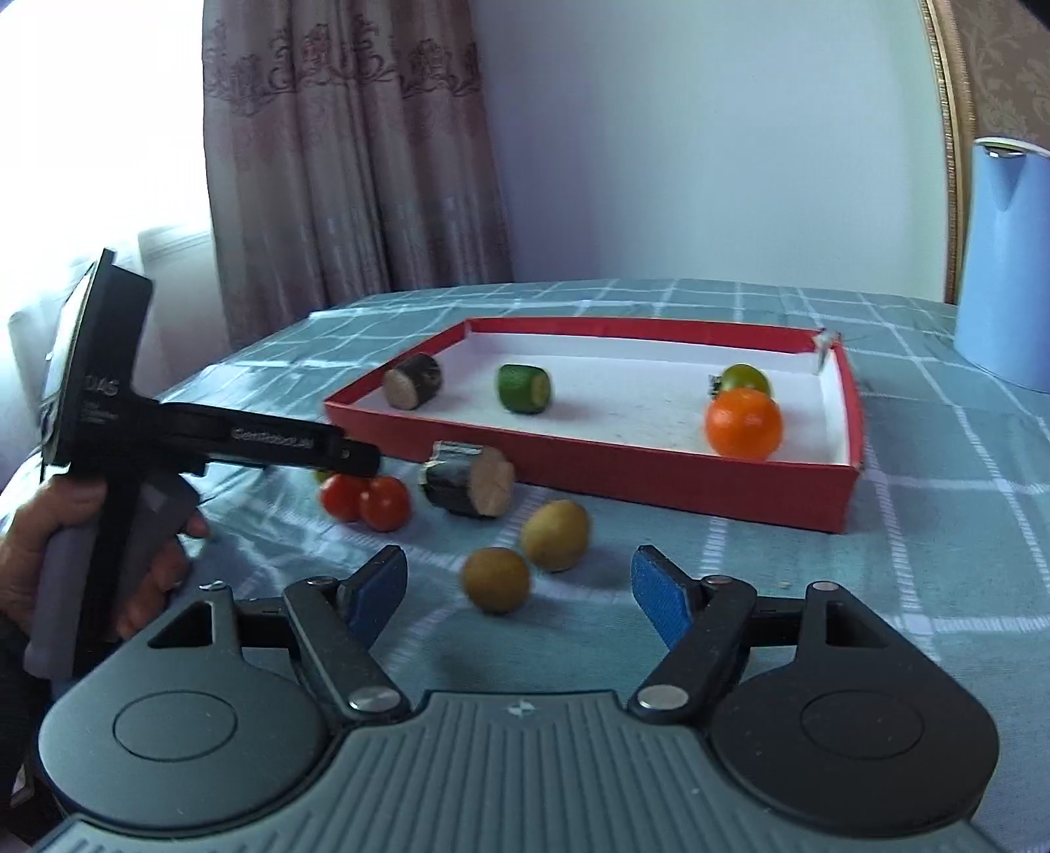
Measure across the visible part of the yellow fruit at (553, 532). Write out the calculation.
Actual size ≈ 2.6 cm
Opposite edges: (534, 513), (580, 558)
Apparent size = √((580 − 534)² + (558 − 513)²) = 64 px
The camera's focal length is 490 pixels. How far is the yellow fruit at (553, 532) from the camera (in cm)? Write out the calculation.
Depth = focal length × actual size / apparent size = 490 × 2.6 / 64 = 19.9 cm
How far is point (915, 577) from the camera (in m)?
0.15
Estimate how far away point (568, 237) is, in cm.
130.7
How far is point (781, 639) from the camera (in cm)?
8.2
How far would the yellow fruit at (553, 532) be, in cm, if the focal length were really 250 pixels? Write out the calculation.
Depth = focal length × actual size / apparent size = 250 × 2.6 / 64 = 10.2 cm
